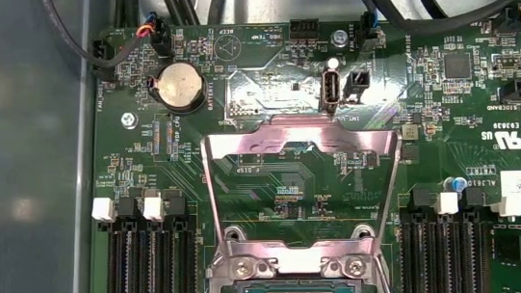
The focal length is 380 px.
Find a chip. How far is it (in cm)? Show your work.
Location: (457, 64)
Opposite edges: (444, 66), (470, 66)
Size in pixels = 470 - 444 = 26 px
Actual size: about 1.1 cm
Distance from the camera = focal length * actual size / size in pixels = 380 * 1.1 / 26 = 16.1 cm
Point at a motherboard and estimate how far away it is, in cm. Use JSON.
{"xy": [479, 104], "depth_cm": 16.7}
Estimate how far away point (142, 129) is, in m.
0.170
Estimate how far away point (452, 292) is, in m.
0.156
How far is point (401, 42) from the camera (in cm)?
17.0
